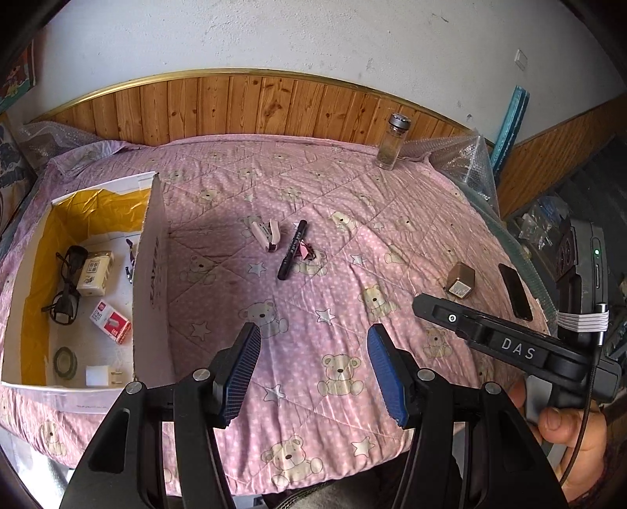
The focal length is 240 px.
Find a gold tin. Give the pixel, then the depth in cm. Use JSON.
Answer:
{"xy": [462, 281], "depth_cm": 38.6}

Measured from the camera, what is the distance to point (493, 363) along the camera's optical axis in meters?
0.322

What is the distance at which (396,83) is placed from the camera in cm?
57.9

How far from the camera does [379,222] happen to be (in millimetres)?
500

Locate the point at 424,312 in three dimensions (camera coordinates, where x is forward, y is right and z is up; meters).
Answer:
(0.167, 0.084, -0.035)

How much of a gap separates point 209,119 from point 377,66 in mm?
531

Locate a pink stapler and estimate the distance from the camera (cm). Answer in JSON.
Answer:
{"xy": [267, 234], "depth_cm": 39.3}

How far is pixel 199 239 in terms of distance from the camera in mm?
374

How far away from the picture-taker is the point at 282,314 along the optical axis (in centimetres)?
32.4

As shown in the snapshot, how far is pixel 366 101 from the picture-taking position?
0.623 m

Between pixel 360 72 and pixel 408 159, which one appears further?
pixel 408 159

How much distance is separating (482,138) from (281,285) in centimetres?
103.4

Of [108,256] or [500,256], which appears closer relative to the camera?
[108,256]

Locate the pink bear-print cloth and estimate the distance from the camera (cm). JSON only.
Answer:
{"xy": [332, 251], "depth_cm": 42.1}

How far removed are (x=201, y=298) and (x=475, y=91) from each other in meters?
1.109

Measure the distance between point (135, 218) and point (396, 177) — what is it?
2.274 feet

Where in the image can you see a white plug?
[104, 377]

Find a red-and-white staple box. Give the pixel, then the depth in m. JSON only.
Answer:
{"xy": [110, 321], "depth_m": 0.233}

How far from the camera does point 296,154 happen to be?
2.078ft

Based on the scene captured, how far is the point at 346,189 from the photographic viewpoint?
21.93 inches

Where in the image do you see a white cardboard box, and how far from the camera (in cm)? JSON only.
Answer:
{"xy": [151, 274], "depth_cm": 22.4}

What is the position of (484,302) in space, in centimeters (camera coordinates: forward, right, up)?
(41.4, 36.3, -7.9)
